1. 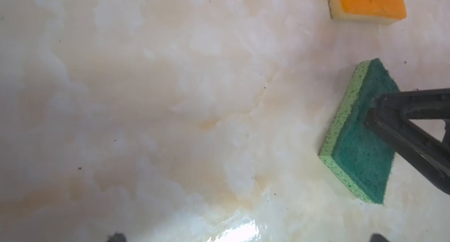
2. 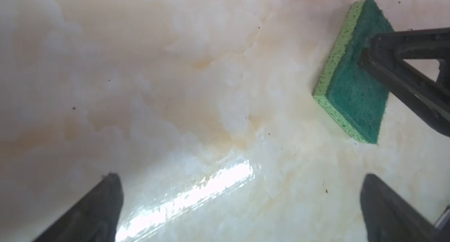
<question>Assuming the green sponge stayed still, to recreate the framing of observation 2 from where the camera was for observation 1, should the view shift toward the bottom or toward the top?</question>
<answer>toward the bottom</answer>
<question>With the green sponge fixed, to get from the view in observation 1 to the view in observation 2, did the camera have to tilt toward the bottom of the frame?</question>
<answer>yes</answer>
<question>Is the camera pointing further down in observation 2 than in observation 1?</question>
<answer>yes</answer>
